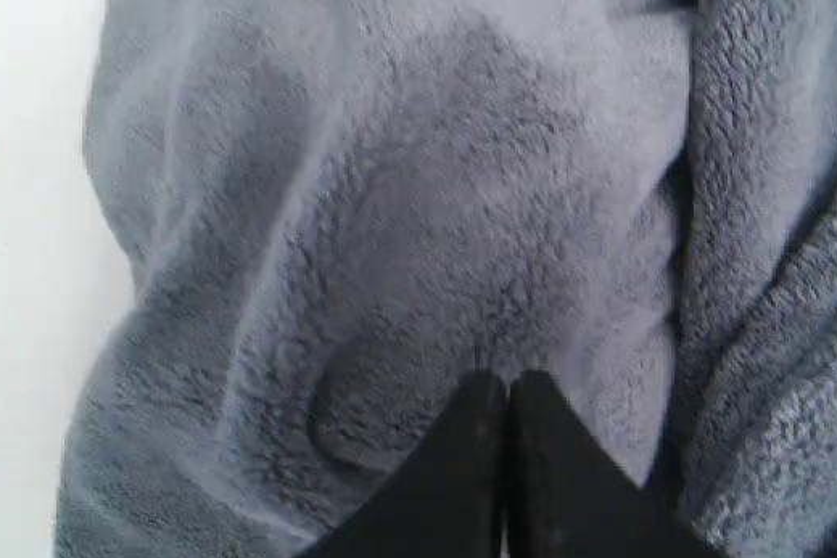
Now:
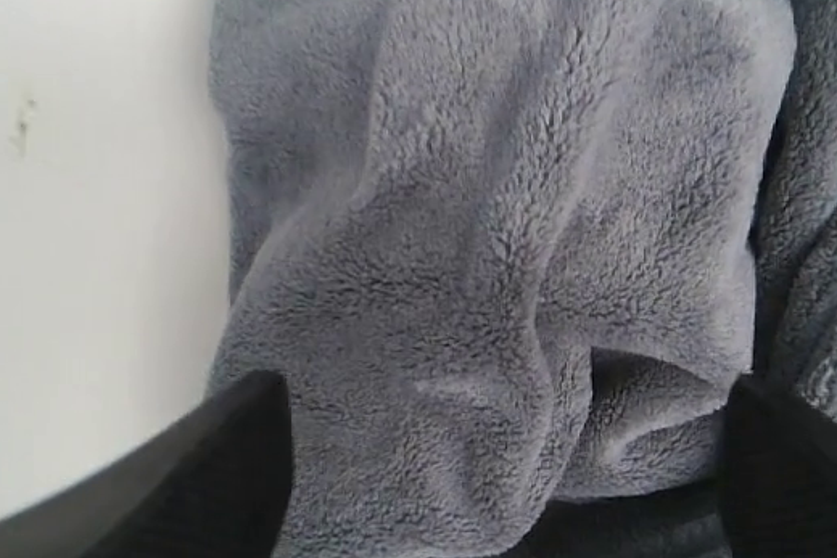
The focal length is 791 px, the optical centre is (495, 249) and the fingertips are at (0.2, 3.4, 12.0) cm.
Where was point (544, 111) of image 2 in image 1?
[297, 207]
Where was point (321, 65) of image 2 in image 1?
[141, 141]
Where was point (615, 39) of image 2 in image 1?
[383, 115]
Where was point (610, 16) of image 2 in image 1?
[377, 87]
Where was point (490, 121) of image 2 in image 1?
[265, 213]
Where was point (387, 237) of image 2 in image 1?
[159, 349]
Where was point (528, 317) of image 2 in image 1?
[292, 454]
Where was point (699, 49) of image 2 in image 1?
[510, 117]
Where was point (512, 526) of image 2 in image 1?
out of view
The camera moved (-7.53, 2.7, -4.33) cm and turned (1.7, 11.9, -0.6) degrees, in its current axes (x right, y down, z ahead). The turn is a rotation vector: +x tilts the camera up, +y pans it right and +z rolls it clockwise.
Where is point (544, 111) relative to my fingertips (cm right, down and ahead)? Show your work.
In image 1: (297, 207)
Lens distortion: small
With the camera's turn undone = (297, 207) rotated by (-1.7, -11.9, 0.6) degrees = (111, 225)
Disparity in x = 111 - 544 = -433 px
Pixels from centre = 111 - 495 = -384 px
Depth = (focal length * move right - pixels from centre * move ahead) / disparity = (791 * (-7.53) - (-384) * (-4.33)) / (-433) = (-5956.23 - 1662.72) / (-433) = -7618.95 / (-433) = 17.6 cm
Right of the camera = (x - centre x) * depth / focal length = (544 - 495) * 17.6 / 791 = 1.1 cm
Down from the camera = (y - centre y) * depth / focal length = (111 - 249) * 17.6 / 791 = -3.1 cm
From the fingertips = (right, down, depth) - fingertips = (1.1, -3.1, 17.6) - (0.2, 3.4, 12.0) = (0.9, -6.5, 5.6) cm
Would closing now pinch that exact spot? no
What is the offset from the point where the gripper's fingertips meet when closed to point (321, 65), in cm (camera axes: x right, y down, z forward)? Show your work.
In image 1: (141, 141)
Lens distortion: small
With the camera's turn undone = (141, 141) rotated by (-1.7, -11.9, 0.6) degrees = (-77, 148)
Disparity in x = -77 - 321 = -398 px
Pixels from centre = -77 - 495 = -572 px
Depth = (focal length * move right - pixels from centre * move ahead) / disparity = (791 * (-7.53) - (-572) * (-4.33)) / (-398) = (-5956.23 - 2476.76) / (-398) = -8432.99 / (-398) = 21.2 cm
Right of the camera = (x - centre x) * depth / focal length = (321 - 495) * 21.2 / 791 = -4.7 cm
Down from the camera = (y - centre y) * depth / focal length = (65 - 249) * 21.2 / 791 = -4.9 cm
From the fingertips = (right, down, depth) - fingertips = (-4.7, -4.9, 21.2) - (0.2, 3.4, 12.0) = (-4.9, -8.3, 9.2) cm
Would closing now pinch that exact spot? no
